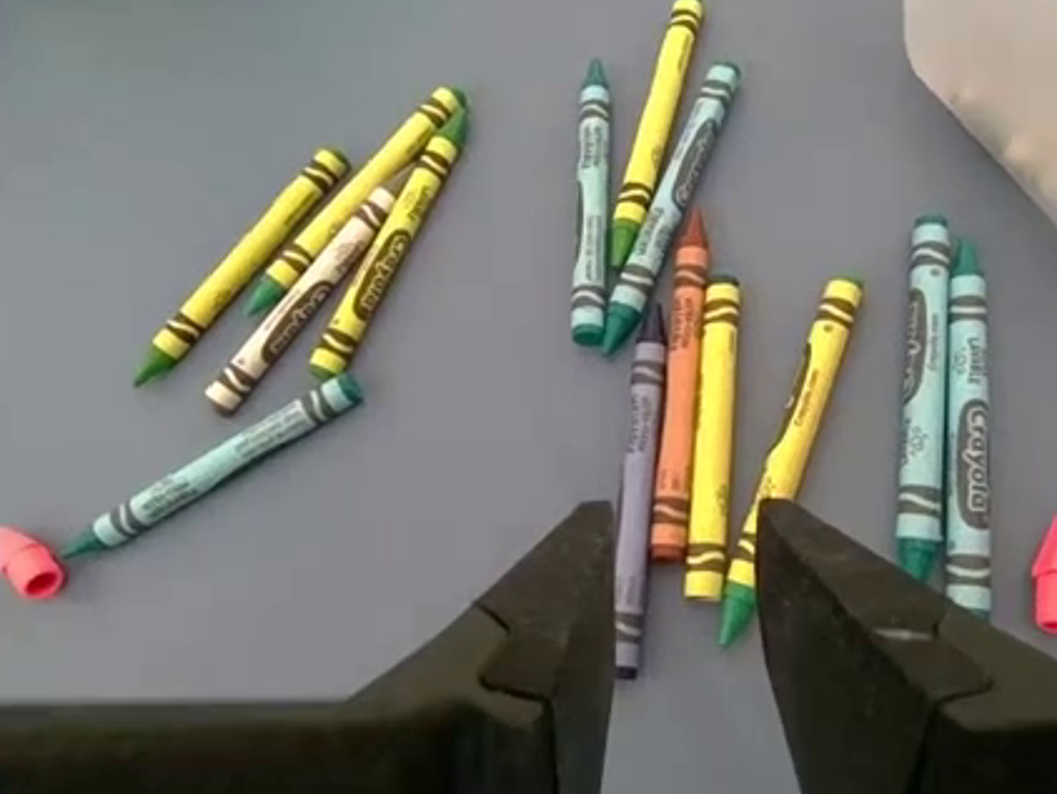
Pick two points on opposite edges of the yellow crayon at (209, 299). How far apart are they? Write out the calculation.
Physical span ≈ 9.1 cm
Edges: (135, 383), (339, 152)
Span in the image = √((339 − 135)² + (383 − 152)²) = 308 px
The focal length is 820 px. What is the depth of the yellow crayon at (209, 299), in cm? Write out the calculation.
Distance = focal length × physical span ÷ span in the image = 820 × 9.1 ÷ 308 = 24.2 cm
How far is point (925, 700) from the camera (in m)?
0.06
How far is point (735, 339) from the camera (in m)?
0.20
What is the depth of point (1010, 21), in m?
0.17
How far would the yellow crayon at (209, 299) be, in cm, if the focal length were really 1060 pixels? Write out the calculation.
Distance = focal length × physical span ÷ span in the image = 1060 × 9.1 ÷ 308 = 31.3 cm
